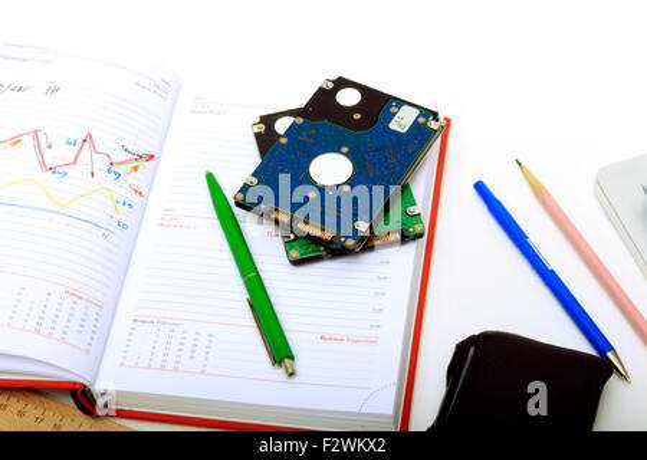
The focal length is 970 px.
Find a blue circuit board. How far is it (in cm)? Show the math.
Position in the image: (367, 177)
Edges: (243, 207), (443, 125)
Apparent span = sqrt((443 - 243)^2 + (207 - 125)^2) = 216 px
True span ≈ 12.5 cm
Depth = focal length * true span / apparent span = 970 * 12.5 / 216 = 56.1 cm
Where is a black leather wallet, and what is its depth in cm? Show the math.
Position in the image: (521, 385)
Edges: (447, 385), (604, 384)
Apparent span = sqrt((604 - 447)^2 + (385 - 384)^2) = 157 px
True span ≈ 7.9 cm
Depth = focal length * true span / apparent span = 970 * 7.9 / 157 = 48.8 cm
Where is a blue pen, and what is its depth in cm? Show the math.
Position in the image: (551, 279)
Edges: (476, 183), (629, 380)
Apparent span = sqrt((629 - 476)^2 + (380 - 183)^2) = 249 px
True span ≈ 13.8 cm
Depth = focal length * true span / apparent span = 970 * 13.8 / 249 = 53.8 cm
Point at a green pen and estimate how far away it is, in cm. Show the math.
Position in the image: (252, 282)
Edges: (207, 171), (289, 375)
Apparent span = sqrt((289 - 207)^2 + (375 - 171)^2) = 220 px
True span ≈ 12.0 cm
Depth = focal length * true span / apparent span = 970 * 12.0 / 220 = 52.9 cm
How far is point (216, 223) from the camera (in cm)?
56.4
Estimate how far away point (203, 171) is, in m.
0.58
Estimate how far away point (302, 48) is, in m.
0.67
